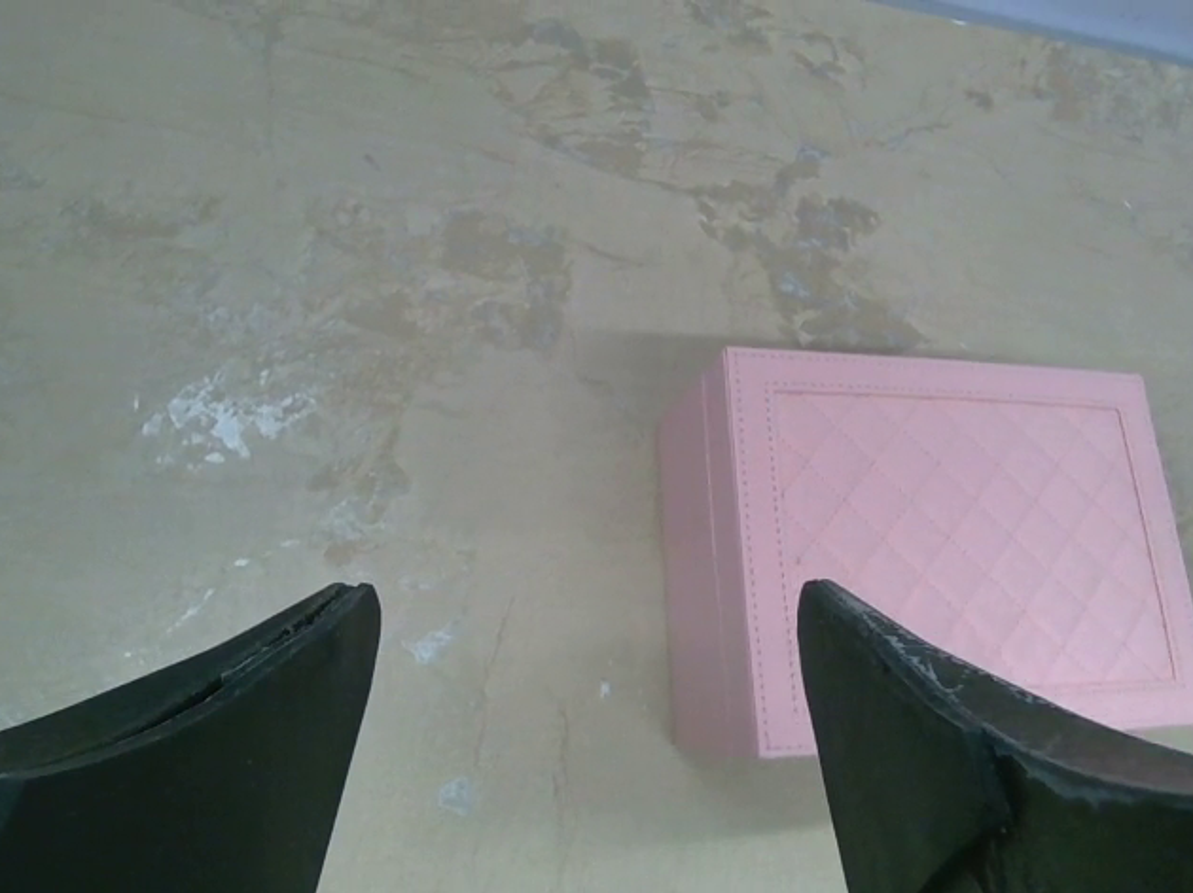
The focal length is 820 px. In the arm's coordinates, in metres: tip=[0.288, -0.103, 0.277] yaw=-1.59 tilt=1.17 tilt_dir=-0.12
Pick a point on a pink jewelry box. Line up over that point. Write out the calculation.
Pink jewelry box: at (947, 483)
Where the gripper would land: (475, 685)
Offset right in the image ≈ 0.195 m
Offset up in the image ≈ 0.084 m
Image right, in the arm's axes = (cos(yaw), sin(yaw)) = (cos(-1.59), sin(-1.59)) = (-0.019, -1.000)
Image up, in the arm's axes = (-sin(yaw), cos(yaw)) = (1.000, -0.019)
Move = offset right × image right + offset up × image up = 0.195 × (-0.019, -1.000) + 0.084 × (1.000, -0.019) = (0.080, -0.197) m
Goal = tip + move = (0.288, -0.103) + (0.080, -0.197) = (0.368, -0.300) m
Length of the move = √(0.080² + (-0.197)²) = 0.213 m
Already lined up (within 0.02 m)? 0.213 ≥ 0.02, so no
